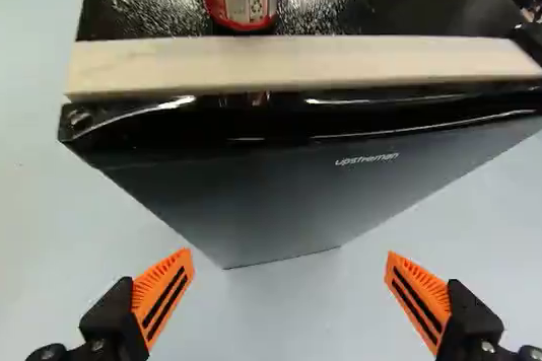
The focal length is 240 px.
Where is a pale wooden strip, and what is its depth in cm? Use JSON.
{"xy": [303, 63], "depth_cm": 20.0}
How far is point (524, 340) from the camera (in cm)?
96.3
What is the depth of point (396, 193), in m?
0.410
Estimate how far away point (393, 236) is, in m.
1.044
